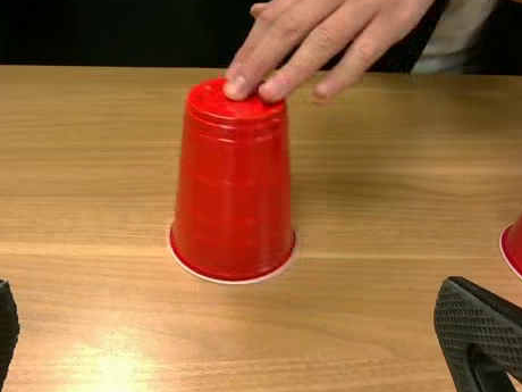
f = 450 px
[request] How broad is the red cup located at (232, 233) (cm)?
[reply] 7.3 cm.
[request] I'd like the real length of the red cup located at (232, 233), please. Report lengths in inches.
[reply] 4.7 in.
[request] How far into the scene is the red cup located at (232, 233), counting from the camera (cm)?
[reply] 27.4 cm.
